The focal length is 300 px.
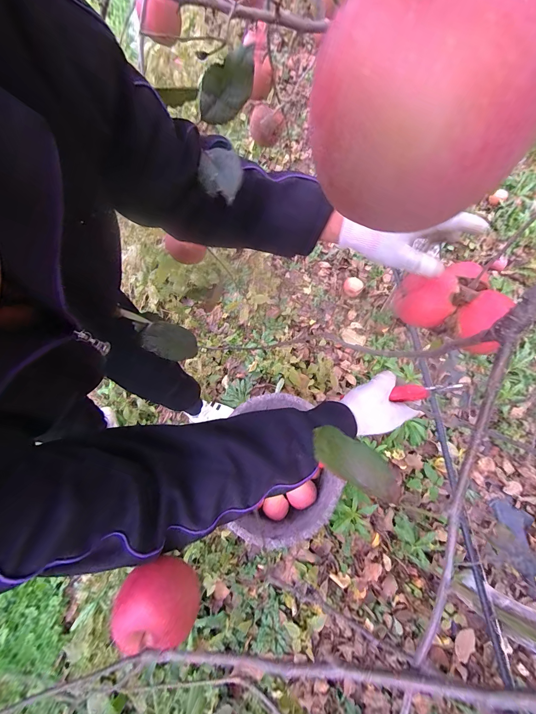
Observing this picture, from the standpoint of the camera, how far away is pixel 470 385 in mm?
1129

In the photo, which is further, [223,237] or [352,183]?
[223,237]

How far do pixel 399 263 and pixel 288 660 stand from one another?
3.365 feet

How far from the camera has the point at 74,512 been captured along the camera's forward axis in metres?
0.210

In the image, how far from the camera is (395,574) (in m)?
0.928

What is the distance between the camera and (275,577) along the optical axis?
35.02 inches

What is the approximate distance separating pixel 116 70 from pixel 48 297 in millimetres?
170

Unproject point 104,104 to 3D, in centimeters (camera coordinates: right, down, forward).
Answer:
(-11.4, -17.6, 21.1)

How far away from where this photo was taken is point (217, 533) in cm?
95.5

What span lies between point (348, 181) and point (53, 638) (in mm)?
1427

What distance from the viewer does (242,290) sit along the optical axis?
1.294m

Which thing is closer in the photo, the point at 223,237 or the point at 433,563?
the point at 223,237

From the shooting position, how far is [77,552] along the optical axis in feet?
0.713

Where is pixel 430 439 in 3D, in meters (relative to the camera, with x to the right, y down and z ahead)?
(0.572, 0.290, 1.068)

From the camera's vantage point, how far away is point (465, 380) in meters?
1.130

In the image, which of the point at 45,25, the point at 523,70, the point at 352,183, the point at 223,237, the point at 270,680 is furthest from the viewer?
the point at 270,680

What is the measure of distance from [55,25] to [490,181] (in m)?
0.249

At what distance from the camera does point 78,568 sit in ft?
0.783

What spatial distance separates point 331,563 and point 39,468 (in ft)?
3.154

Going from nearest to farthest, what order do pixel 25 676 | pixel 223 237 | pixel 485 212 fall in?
1. pixel 223 237
2. pixel 25 676
3. pixel 485 212

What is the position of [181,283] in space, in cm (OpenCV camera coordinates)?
(-37.6, -32.0, 132.1)

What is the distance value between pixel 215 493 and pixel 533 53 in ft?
1.079

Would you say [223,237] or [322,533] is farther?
[322,533]
